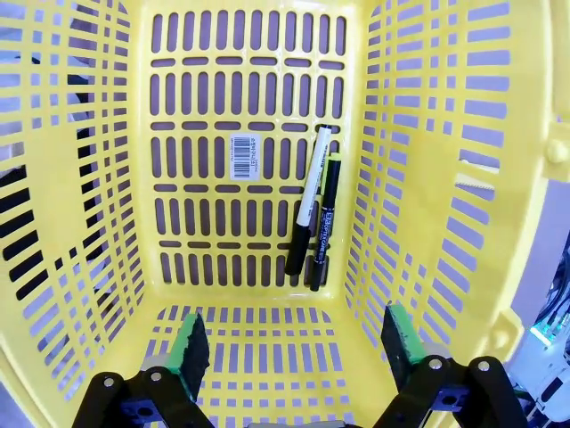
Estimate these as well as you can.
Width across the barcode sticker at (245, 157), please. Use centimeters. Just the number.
2.5
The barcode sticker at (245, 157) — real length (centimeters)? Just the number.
3.9
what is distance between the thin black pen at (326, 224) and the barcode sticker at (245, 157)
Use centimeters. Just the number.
9.3
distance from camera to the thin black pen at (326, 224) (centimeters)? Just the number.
28.9
